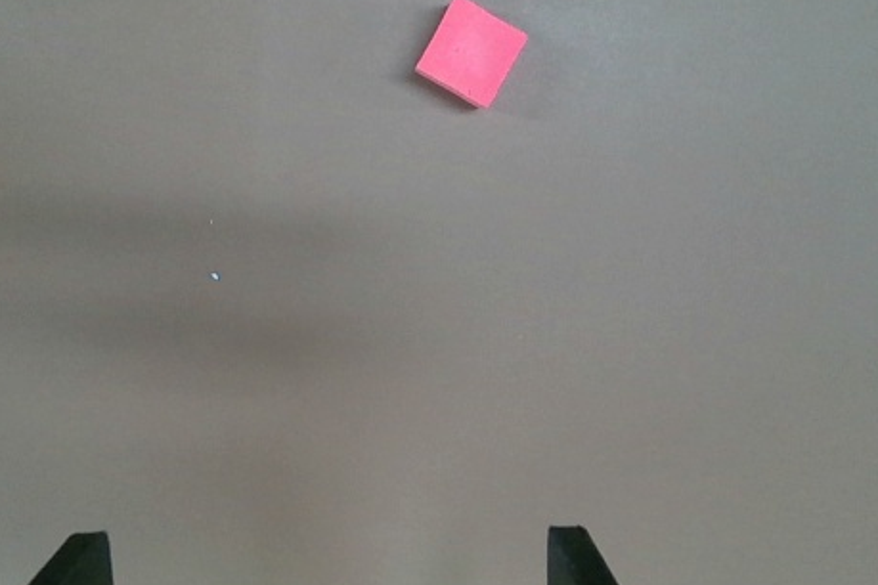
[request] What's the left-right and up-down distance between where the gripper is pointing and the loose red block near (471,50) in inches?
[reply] 3.2 inches to the right; 6.9 inches up
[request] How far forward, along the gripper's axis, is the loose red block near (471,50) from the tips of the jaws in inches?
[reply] 15.6 inches
